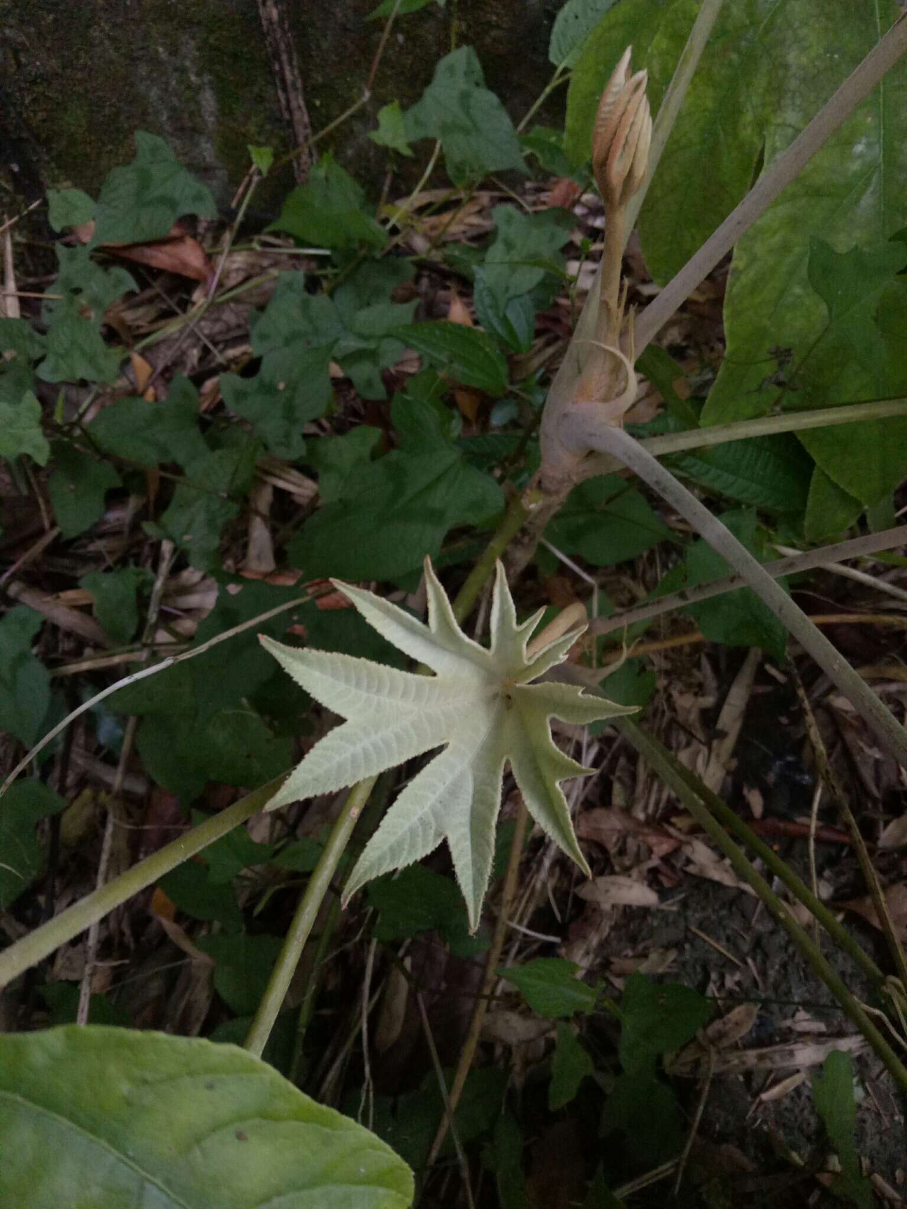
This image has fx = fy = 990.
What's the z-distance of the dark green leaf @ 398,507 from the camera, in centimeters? 64 cm
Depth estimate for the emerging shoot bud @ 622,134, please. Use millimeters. 422 mm
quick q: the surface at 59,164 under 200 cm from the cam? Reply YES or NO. YES
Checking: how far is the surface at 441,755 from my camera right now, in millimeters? 437 mm
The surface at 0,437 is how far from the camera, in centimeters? 67 cm
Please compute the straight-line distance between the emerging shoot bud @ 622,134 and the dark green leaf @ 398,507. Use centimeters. 28 cm
